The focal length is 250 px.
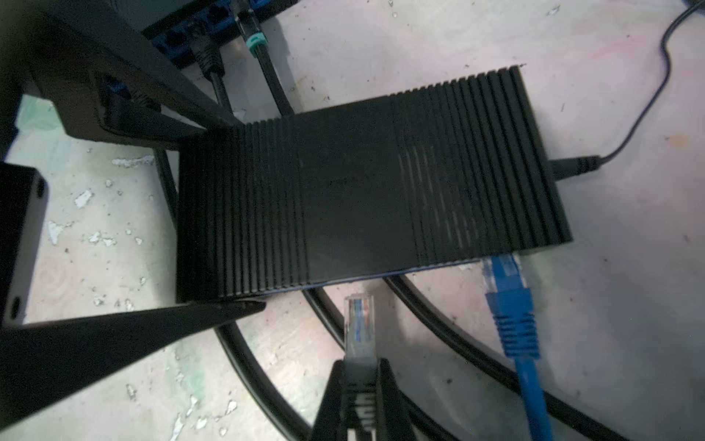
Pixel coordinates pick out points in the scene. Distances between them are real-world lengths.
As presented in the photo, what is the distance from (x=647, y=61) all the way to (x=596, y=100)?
31 millimetres

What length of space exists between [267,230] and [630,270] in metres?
0.148

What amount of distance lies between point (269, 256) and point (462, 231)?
70 mm

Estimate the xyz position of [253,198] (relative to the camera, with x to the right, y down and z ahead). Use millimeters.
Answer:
(-42, -12, 99)

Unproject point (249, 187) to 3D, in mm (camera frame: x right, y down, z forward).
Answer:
(-44, -16, 100)

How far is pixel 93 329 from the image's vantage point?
0.058 metres

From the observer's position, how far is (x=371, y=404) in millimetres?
86

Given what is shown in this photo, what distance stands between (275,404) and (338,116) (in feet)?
0.392

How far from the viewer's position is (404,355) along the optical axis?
108mm

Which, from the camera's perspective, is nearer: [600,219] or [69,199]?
[600,219]

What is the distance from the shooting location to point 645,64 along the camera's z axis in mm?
120

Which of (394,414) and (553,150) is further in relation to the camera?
(553,150)

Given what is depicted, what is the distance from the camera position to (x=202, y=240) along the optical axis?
0.097 m

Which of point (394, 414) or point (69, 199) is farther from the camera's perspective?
point (69, 199)

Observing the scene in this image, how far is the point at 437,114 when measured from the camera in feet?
0.320

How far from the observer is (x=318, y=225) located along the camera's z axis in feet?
0.308

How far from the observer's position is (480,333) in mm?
105
